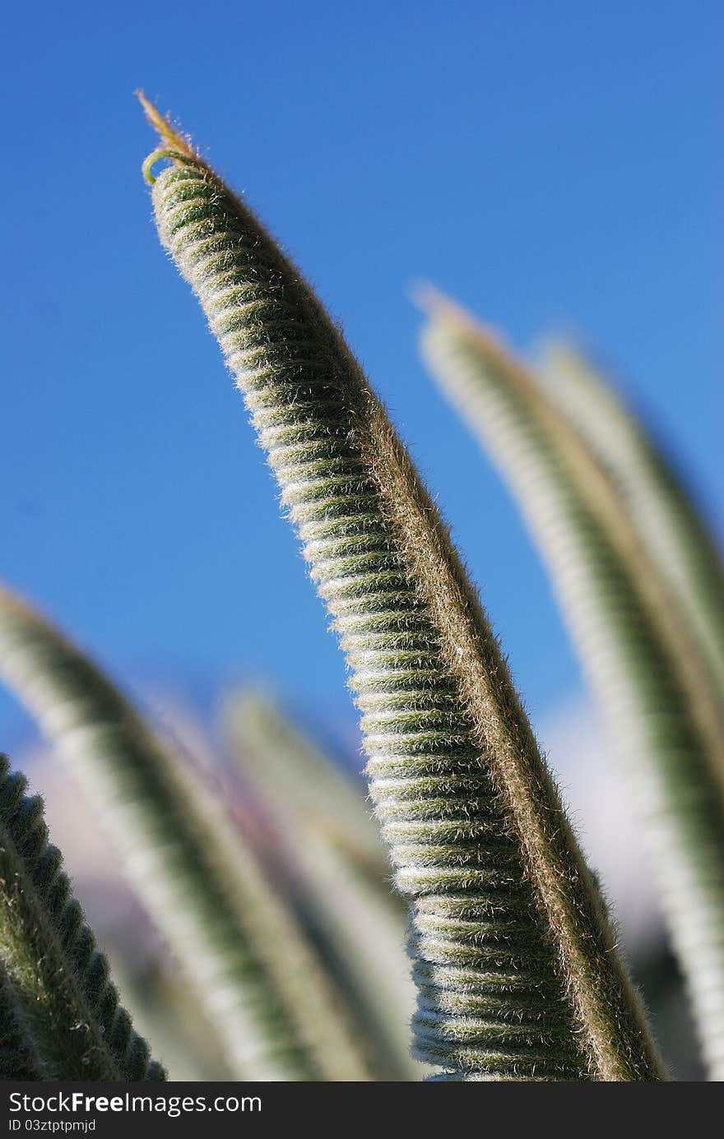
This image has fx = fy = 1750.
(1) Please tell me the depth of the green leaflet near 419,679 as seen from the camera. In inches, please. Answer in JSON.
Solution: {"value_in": 6.5}
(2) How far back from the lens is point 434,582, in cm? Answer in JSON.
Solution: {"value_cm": 16.5}
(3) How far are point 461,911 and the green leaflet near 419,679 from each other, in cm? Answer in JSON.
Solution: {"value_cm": 2.2}
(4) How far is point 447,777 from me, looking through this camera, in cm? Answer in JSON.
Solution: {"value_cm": 16.4}
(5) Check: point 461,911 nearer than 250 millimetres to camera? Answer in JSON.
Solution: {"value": true}
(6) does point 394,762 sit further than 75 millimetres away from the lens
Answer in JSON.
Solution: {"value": true}
